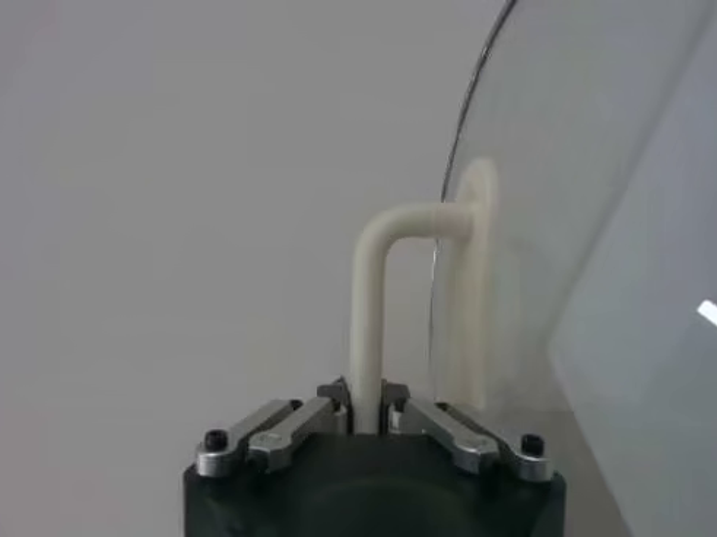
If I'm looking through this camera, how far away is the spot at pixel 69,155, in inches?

20.2 in

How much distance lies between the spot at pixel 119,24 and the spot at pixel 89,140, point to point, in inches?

4.9 in

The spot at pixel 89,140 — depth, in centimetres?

50.8 cm

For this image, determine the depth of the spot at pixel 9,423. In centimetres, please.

62.2 cm

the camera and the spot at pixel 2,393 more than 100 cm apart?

No

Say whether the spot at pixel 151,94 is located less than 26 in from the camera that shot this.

Yes

